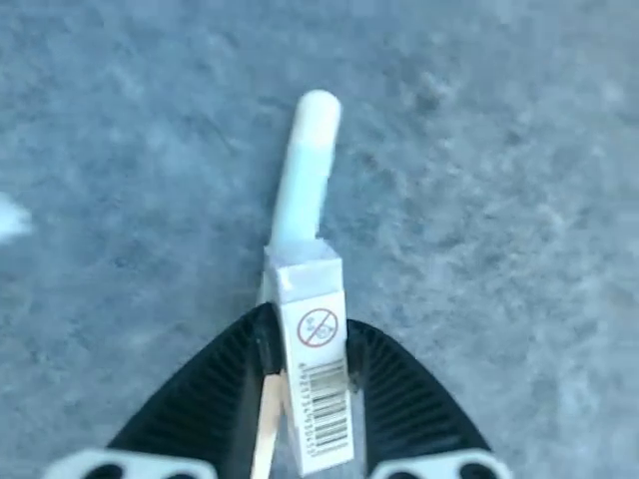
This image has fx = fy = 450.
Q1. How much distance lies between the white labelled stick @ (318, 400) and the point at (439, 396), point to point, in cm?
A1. 3.5 cm

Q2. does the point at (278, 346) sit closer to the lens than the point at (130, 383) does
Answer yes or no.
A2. yes

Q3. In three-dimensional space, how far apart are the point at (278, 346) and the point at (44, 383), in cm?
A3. 7.5 cm

